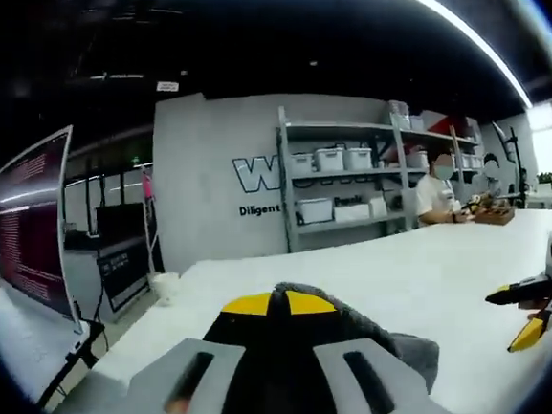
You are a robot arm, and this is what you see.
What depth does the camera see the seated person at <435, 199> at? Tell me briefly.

Estimated at 1.15m.

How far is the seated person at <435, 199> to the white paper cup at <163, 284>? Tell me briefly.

Straight line: 1.65m.

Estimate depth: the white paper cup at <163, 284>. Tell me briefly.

Depth: 0.46m.

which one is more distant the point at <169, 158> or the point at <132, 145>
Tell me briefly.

The point at <132, 145> is deeper.

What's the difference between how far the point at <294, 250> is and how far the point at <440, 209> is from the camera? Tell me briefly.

It's 0.98m farther away.

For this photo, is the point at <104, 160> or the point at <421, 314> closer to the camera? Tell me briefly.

The point at <421, 314> is closest.

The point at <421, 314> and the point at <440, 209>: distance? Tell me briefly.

About 1.23m apart.

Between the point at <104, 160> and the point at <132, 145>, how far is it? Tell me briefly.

Straight line: 0.69m.

